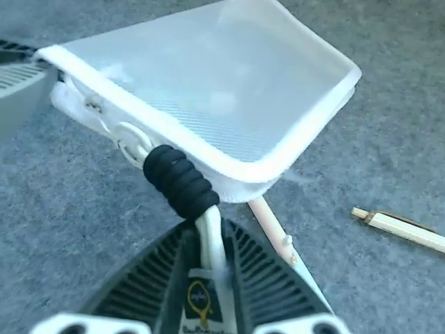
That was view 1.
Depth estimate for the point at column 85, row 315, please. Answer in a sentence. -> The point at column 85, row 315 is at a depth of 7.4 centimetres.
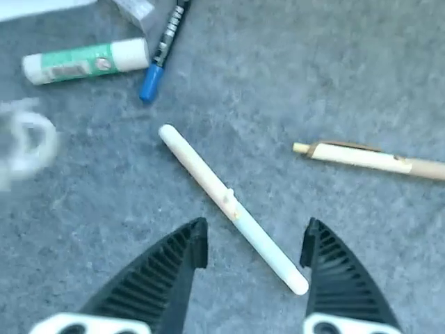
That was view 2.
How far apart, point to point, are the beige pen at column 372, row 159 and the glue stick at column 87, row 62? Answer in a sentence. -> The distance from the beige pen at column 372, row 159 to the glue stick at column 87, row 62 is 20.0 centimetres.
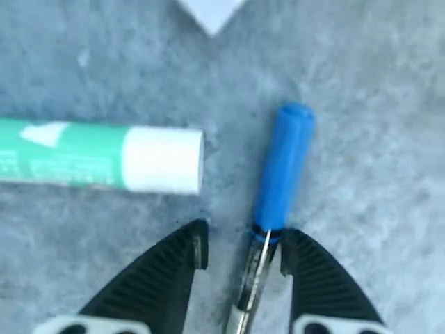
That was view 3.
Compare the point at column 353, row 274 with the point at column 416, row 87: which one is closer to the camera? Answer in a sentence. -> Of the point at column 353, row 274 and the point at column 416, row 87, nearest the camera position is the point at column 416, row 87.
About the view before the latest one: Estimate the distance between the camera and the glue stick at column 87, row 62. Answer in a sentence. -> The z-distance from the camera to the glue stick at column 87, row 62 is 20.9 centimetres.
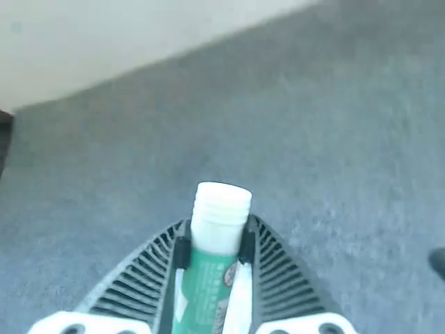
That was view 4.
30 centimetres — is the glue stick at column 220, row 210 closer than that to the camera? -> yes
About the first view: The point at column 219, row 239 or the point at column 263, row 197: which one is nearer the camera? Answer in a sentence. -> Between the point at column 219, row 239 and the point at column 263, row 197, the lens is nearest to the point at column 219, row 239.
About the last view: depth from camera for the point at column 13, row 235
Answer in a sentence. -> From where the picture was taken, the point at column 13, row 235 is about 56.1 centimetres away.
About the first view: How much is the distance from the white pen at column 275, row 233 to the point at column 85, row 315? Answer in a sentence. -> The real-world distance between the white pen at column 275, row 233 and the point at column 85, row 315 is approximately 15.4 centimetres.
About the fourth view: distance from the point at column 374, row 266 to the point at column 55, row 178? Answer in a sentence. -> From the point at column 374, row 266 to the point at column 55, row 178 it is 52.1 centimetres.
